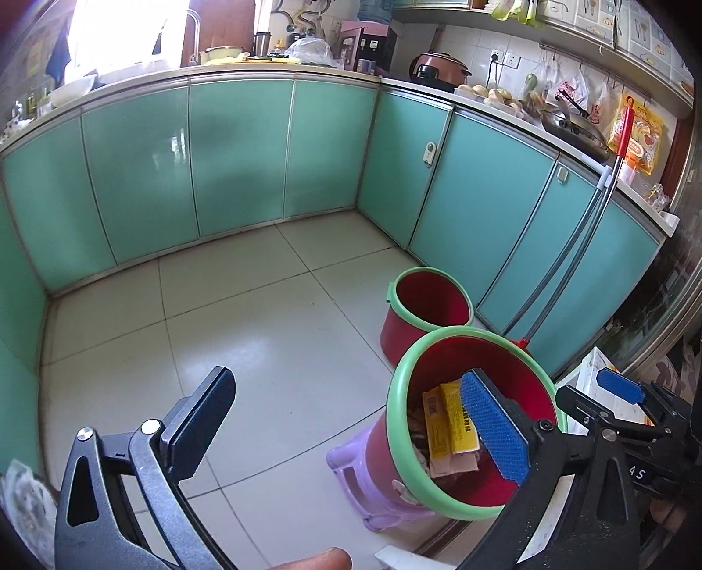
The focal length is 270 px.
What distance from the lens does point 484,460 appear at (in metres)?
0.328

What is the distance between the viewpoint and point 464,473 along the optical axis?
0.330 metres

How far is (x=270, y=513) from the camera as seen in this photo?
457 mm

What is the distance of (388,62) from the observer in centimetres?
113.0

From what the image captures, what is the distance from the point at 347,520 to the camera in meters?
0.473

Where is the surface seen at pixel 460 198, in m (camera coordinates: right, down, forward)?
(0.432, -0.339, 0.910)

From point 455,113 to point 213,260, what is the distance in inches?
44.08

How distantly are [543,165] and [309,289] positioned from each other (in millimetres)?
932

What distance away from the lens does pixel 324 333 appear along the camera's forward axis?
87.7 centimetres

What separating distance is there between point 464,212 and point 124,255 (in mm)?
1390

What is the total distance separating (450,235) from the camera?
1.008 meters

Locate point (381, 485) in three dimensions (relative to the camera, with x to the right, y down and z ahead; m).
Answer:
(0.055, 0.307, 0.336)

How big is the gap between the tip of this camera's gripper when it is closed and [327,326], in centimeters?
77.6

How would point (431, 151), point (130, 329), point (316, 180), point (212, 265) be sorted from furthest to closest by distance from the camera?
point (316, 180), point (212, 265), point (431, 151), point (130, 329)

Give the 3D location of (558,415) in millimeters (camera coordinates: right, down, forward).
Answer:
(273, 162, 237)

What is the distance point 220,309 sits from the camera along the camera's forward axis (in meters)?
0.869

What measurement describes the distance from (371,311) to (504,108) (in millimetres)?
924

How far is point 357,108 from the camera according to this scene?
103.3cm

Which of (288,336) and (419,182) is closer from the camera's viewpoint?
(288,336)

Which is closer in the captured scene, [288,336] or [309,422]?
[309,422]

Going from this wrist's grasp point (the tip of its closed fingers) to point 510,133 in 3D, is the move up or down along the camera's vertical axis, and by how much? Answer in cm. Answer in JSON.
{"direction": "up", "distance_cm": 54.1}

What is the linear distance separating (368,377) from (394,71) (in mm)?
1691

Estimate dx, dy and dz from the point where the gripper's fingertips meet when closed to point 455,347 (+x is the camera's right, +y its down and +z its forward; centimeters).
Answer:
(14.8, 4.5, 20.7)

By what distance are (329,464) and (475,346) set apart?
475 mm

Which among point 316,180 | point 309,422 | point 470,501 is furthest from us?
point 316,180

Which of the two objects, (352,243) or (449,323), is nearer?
(449,323)

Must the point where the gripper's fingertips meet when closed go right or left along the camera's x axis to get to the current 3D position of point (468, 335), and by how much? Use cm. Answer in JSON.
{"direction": "right", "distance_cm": 16.3}
